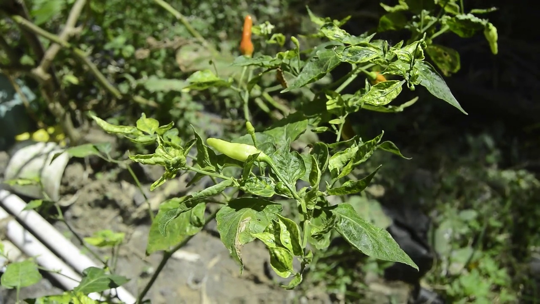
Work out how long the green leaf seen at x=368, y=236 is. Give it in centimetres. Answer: Approximately 6 centimeters.
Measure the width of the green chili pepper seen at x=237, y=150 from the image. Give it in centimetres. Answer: Around 1 centimeter across.
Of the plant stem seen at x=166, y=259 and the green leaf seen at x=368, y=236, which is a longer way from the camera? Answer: The plant stem is further away.
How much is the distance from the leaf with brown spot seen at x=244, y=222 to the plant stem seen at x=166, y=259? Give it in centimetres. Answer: Estimated: 15 centimeters.
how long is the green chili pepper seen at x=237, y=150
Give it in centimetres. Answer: 4 centimeters.
